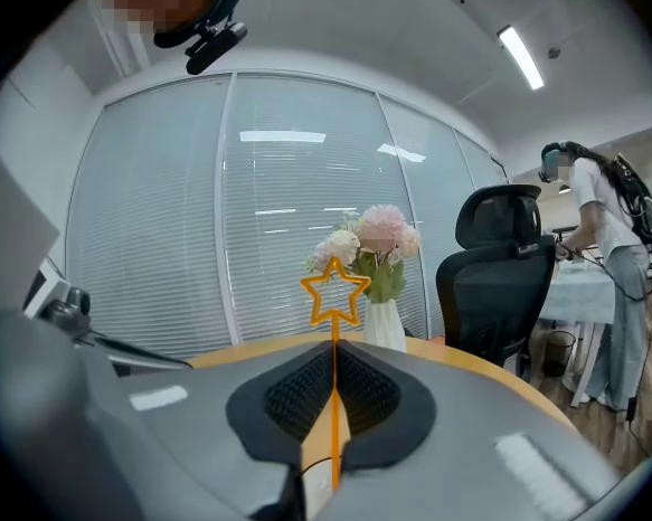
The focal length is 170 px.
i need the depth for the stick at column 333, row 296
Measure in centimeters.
81.0

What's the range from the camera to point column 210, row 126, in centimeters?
68.8

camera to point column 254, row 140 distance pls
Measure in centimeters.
75.0

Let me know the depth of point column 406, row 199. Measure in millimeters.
995

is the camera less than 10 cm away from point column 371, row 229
nope

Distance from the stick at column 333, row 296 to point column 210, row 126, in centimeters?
114.6

